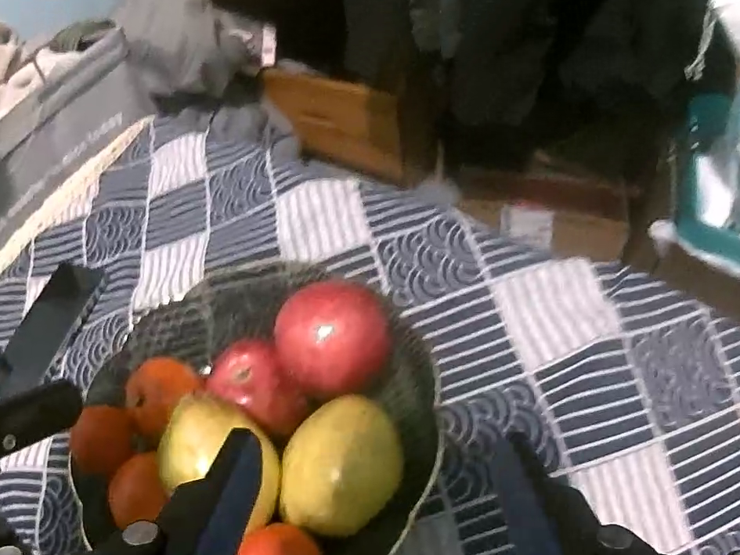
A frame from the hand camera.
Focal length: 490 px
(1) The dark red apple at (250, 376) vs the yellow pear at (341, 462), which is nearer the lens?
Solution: The yellow pear.
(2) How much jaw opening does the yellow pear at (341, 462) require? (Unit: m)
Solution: About 0.062 m.
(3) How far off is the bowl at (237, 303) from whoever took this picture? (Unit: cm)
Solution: About 37.9 cm.
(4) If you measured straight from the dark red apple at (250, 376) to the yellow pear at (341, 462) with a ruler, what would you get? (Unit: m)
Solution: About 0.081 m.
